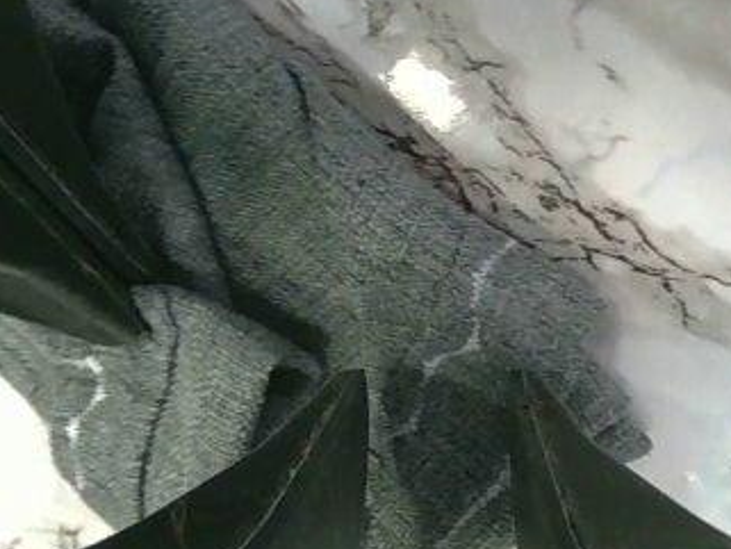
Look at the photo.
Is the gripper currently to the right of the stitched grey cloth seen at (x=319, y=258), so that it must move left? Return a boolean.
True

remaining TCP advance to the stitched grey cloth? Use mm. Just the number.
19

